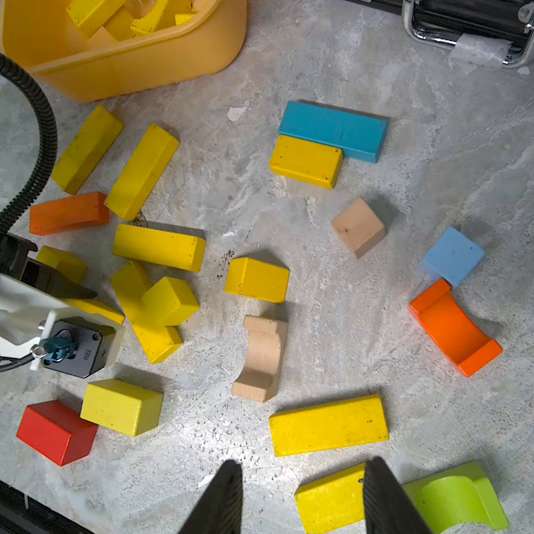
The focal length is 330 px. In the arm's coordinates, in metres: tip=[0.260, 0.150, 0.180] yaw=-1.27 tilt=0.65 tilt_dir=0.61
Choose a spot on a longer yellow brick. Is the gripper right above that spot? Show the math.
Longer yellow brick: pixel (347, 422)
Spot straight below the gripper: (344, 390)
Gap right in the image ≈ 0.003 m
Gap up in the image ≈ -0.022 m
Image right, in the arm's axes = (cos(yaw), sin(yaw)) = (cos(-1.27), sin(-1.27)) = (0.296, -0.955)
Image up, in the arm's axes = (-sin(yaw), cos(yaw)) = (0.955, 0.296)
Move = gap right × image right + gap up × image up = 0.003 × (0.296, -0.955) + (-0.022) × (0.955, 0.296) = (-0.020, -0.009) m
Goal = tip + move = (0.260, 0.150) + (-0.020, -0.009) = (0.240, 0.141) m
Length of the move = √((-0.020)² + (-0.009)²) = 0.022 m
Lined up (within 0.02 m)? 0.022 ≥ 0.02, so no
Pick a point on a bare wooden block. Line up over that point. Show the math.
Bare wooden block: pixel (256, 384)
Spot straight below the gripper: (344, 390)
Gap right in the image ≈ -0.068 m
Gap up in the image ≈ 0.004 m
Image right, in the arm's axes = (cos(yaw), sin(yaw)) = (cos(-1.27), sin(-1.27)) = (0.296, -0.955)
Image up, in the arm's axes = (-sin(yaw), cos(yaw)) = (0.955, 0.296)
Move = gap right × image right + gap up × image up = -0.068 × (0.296, -0.955) + 0.004 × (0.955, 0.296) = (-0.016, 0.066) m
Goal = tip + move = (0.260, 0.150) + (-0.016, 0.066) = (0.244, 0.216) m
Length of the move = √((-0.016)² + 0.066²) = 0.068 m
Already lined up (within 0.02 m)? 0.068 ≥ 0.02, so no
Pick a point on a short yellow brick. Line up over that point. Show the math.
Short yellow brick: pixel (122, 406)
Spot straight below the gripper: (344, 390)
Gap right in the image ≈ -0.185 m
Gap up in the image ≈ -0.016 m
Image right, in the arm's axes = (cos(yaw), sin(yaw)) = (cos(-1.27), sin(-1.27)) = (0.296, -0.955)
Image up, in the arm's axes = (-sin(yaw), cos(yaw)) = (0.955, 0.296)
Move = gap right × image right + gap up × image up = -0.185 × (0.296, -0.955) + (-0.016) × (0.955, 0.296) = (-0.070, 0.172) m
Goal = tip + move = (0.260, 0.150) + (-0.070, 0.172) = (0.190, 0.322) m
Length of the move = √((-0.070)² + 0.172²) = 0.186 m
Already lined up (within 0.02 m)? 0.186 ≥ 0.02, so no
